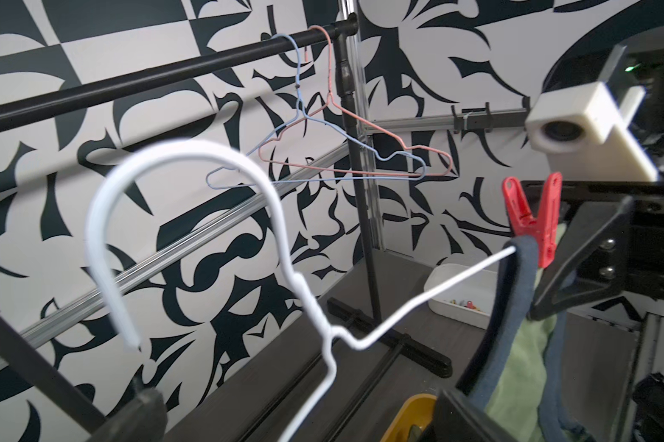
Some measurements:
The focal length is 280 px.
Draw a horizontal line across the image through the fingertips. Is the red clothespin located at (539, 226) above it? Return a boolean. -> True
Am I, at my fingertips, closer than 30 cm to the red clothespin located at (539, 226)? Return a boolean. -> True
